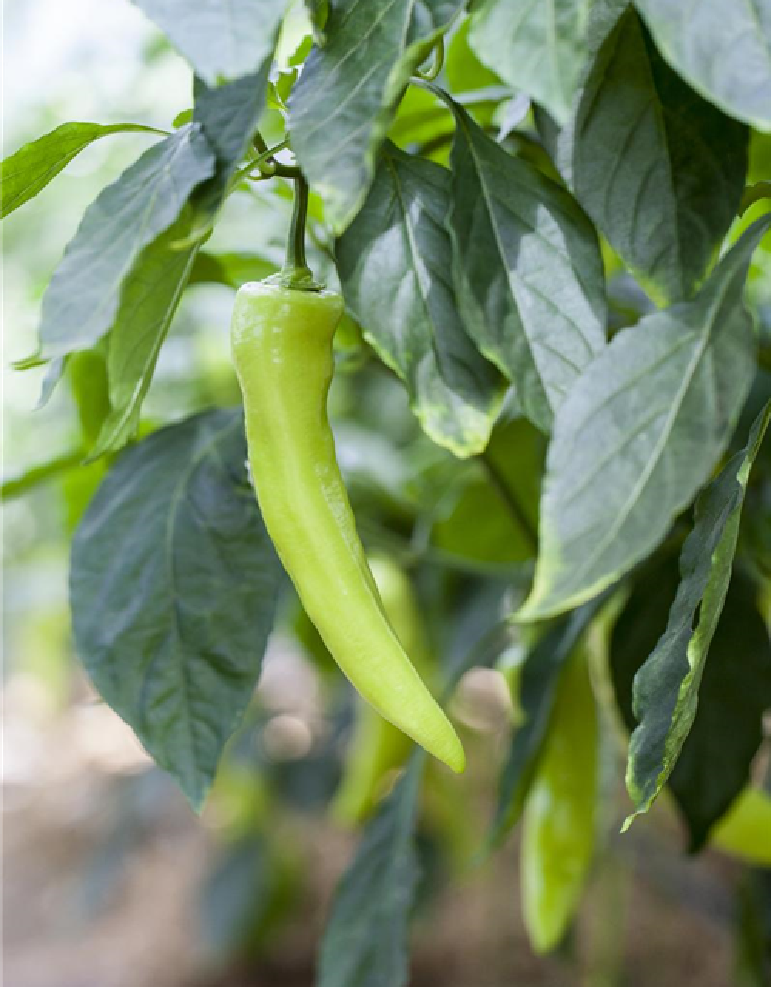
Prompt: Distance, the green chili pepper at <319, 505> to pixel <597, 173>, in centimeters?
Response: 11.9 cm

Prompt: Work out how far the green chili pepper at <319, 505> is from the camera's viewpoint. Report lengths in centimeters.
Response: 49.7 cm

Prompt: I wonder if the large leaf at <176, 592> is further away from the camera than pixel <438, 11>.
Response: Yes

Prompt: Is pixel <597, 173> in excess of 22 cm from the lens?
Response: Yes

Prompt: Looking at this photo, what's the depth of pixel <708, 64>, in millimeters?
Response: 424 mm

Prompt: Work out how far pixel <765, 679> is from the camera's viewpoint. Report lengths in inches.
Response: 25.1 in

